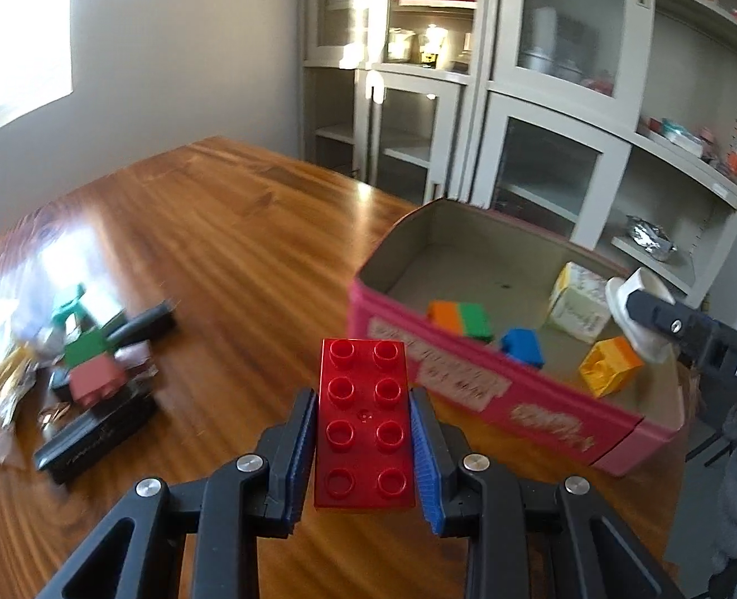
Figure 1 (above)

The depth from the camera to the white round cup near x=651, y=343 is 147 millimetres.
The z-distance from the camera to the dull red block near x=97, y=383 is 154 millimetres.
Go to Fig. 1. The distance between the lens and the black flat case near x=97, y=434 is 148 millimetres.
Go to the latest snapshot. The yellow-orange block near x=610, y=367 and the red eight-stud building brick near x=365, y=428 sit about 208 millimetres from each other.
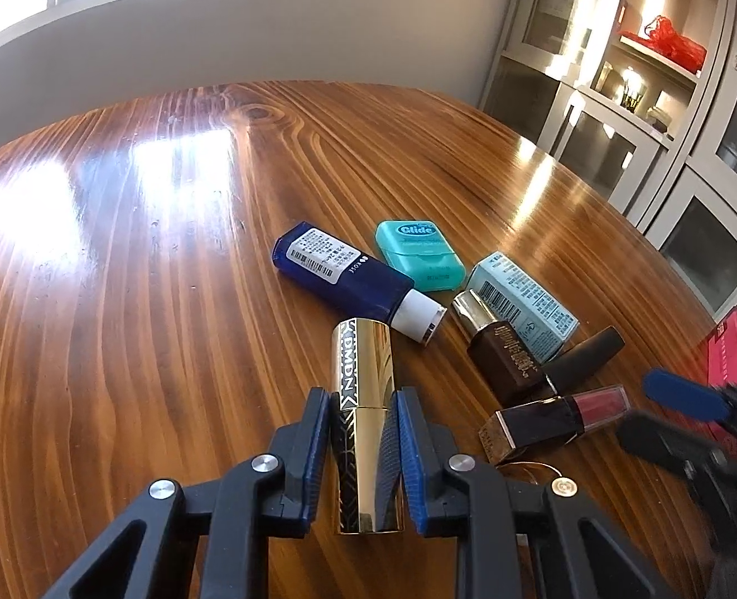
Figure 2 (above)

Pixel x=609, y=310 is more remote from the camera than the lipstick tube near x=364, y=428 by 116 millimetres.
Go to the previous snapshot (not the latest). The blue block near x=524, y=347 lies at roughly 211 millimetres from the camera.
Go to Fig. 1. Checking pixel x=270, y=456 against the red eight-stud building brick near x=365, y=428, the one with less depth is pixel x=270, y=456.
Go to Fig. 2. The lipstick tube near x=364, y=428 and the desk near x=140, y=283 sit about 141 millimetres from each other.
